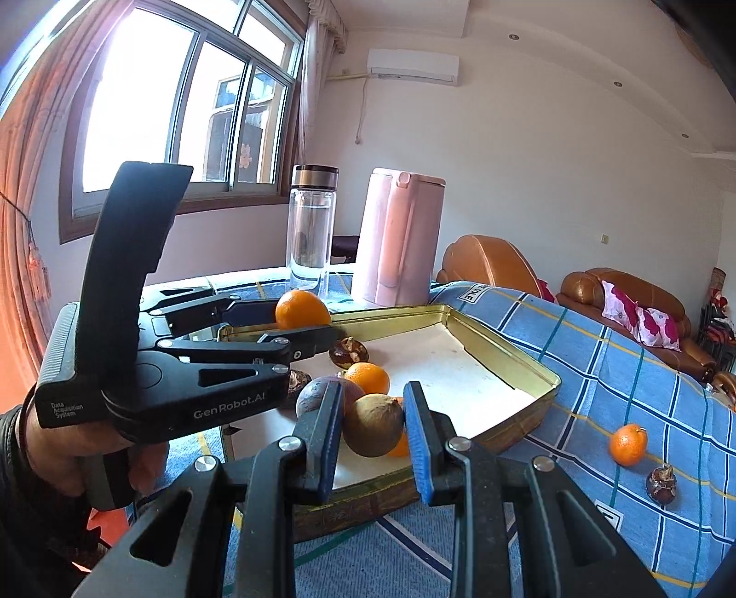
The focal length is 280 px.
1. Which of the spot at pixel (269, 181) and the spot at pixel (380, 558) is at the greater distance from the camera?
the spot at pixel (269, 181)
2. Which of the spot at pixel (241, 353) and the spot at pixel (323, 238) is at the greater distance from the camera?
the spot at pixel (323, 238)
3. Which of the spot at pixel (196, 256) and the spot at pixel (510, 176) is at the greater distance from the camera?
the spot at pixel (510, 176)
